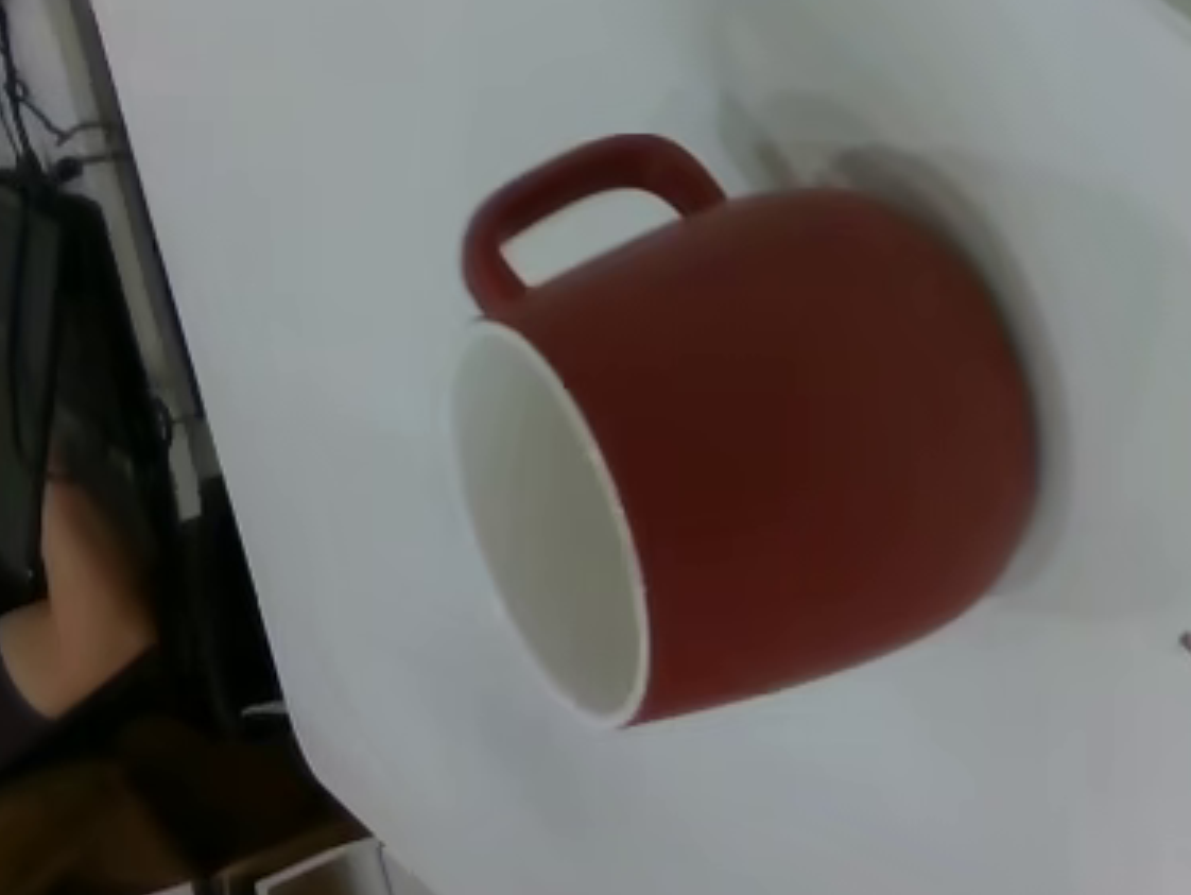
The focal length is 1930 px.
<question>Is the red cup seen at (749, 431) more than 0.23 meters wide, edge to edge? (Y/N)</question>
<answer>N.</answer>
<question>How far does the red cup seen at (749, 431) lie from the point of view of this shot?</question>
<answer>32.8 centimeters.</answer>
